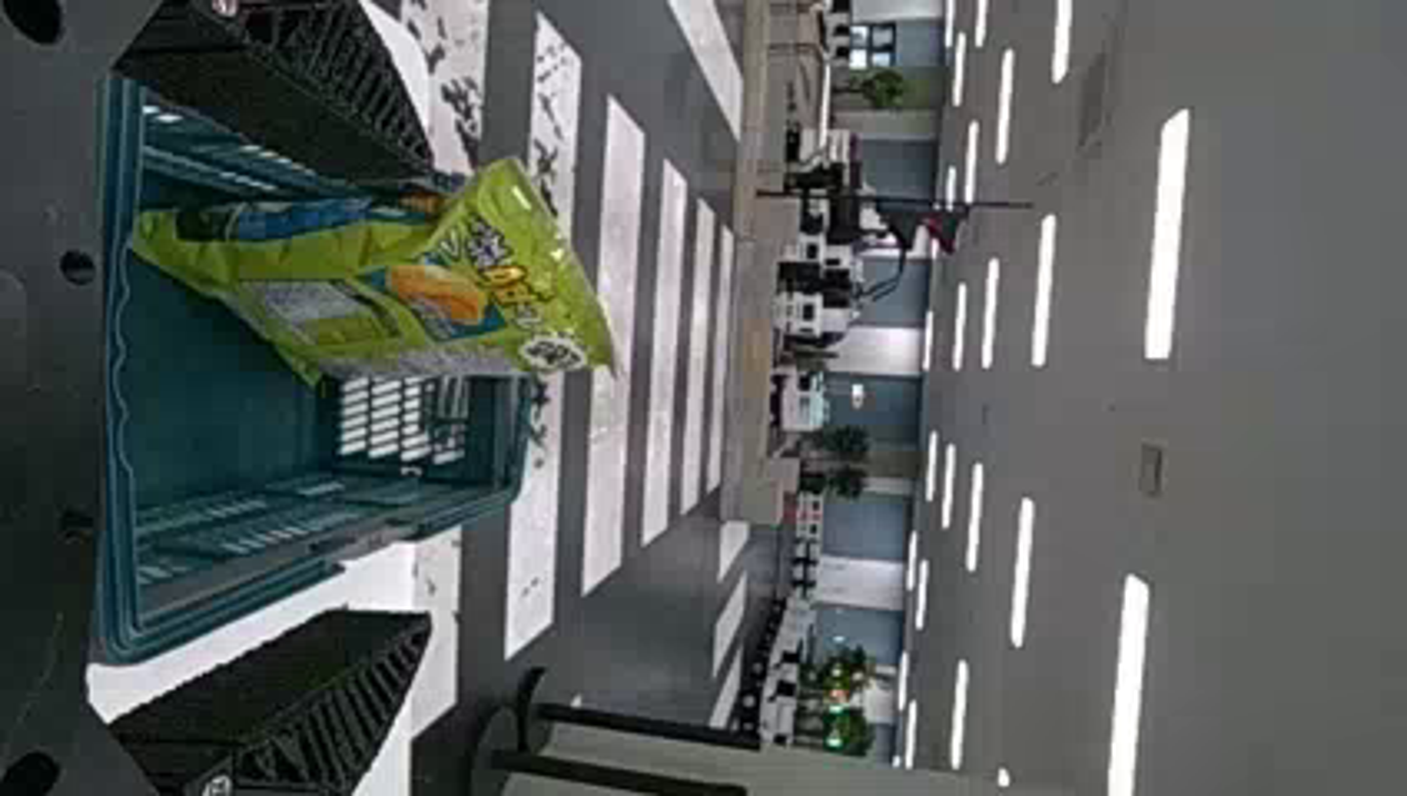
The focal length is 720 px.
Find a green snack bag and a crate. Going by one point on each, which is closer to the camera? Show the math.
Green snack bag: pixel (406, 290), depth ≈ 37.8 cm
Crate: pixel (277, 472), depth ≈ 48.5 cm
Compare the depths: 37.8 < 48.5
Answer: green snack bag
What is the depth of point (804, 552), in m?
14.654
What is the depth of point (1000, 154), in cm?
833.1
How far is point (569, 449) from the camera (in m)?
2.992
